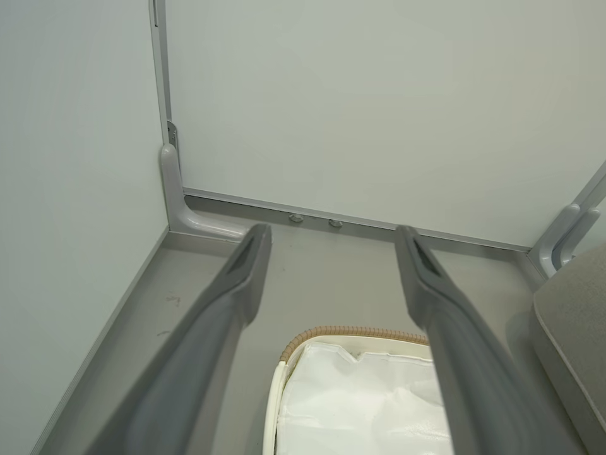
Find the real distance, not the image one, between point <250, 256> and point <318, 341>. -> About 382 mm
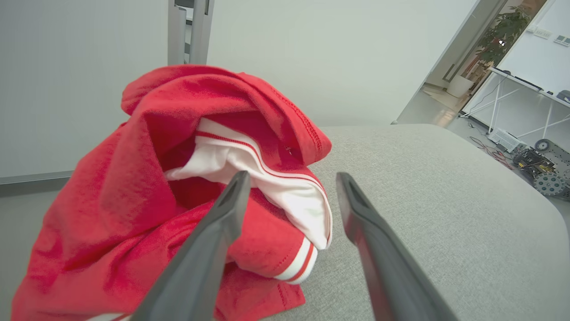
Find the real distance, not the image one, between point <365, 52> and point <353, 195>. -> About 765 mm
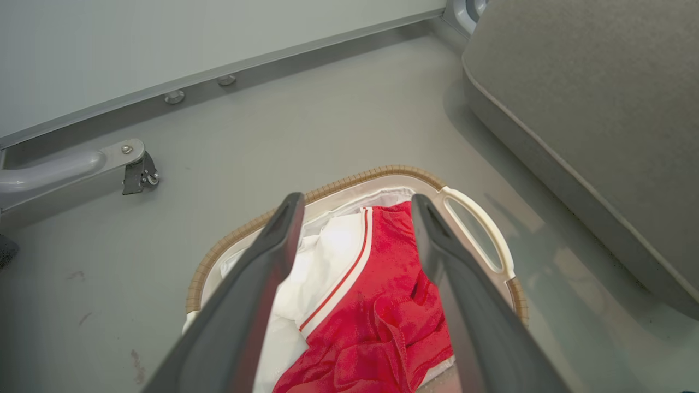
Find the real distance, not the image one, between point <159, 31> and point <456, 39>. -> About 683 mm
